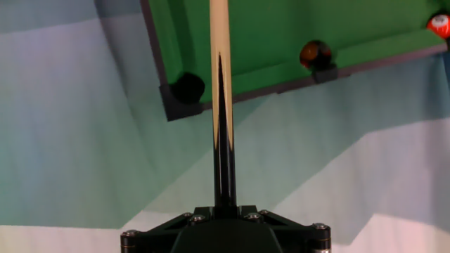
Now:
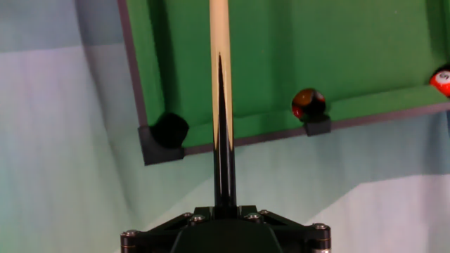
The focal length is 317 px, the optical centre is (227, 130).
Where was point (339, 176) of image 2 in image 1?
[347, 127]
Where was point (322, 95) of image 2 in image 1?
[327, 47]
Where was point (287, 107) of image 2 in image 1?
[296, 59]
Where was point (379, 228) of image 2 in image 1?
[387, 173]
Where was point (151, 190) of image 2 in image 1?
[172, 151]
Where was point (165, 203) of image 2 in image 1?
[185, 163]
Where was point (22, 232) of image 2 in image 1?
[53, 199]
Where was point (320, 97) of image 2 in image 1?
[325, 50]
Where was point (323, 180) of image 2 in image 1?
[331, 132]
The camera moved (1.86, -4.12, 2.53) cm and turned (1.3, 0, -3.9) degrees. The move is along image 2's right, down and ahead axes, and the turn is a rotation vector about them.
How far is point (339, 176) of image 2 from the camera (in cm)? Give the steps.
Match in image 1: (347, 127)
Lens distortion: small
Corrected for the turn = (347, 127) rotated by (-1.3, 0, 3.9) degrees = (347, 142)
Parallax in y = 142 - 176 = -34 px
Pixels from centre = 142 - 130 = 12 px
Depth = (focal length * move down - pixels from centre * move ahead) / parallax = (317 * (-4.12) - 12 * 2.53) / (-34) = (-1306.04 - 30.36) / (-34) = -1336.4 / (-34) = 39.3 cm
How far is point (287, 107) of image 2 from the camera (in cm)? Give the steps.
Match in image 1: (296, 59)
Lens distortion: small
Corrected for the turn = (296, 59) rotated by (-1.3, 0, 3.9) degrees = (300, 71)
Parallax in y = 71 - 107 = -36 px
Pixels from centre = 71 - 130 = -59 px
Depth = (focal length * move down - pixels from centre * move ahead) / parallax = (317 * (-4.12) - (-59) * 2.53) / (-36) = (-1306.04 - (-149.27)) / (-36) = -1156.77 / (-36) = 32.1 cm
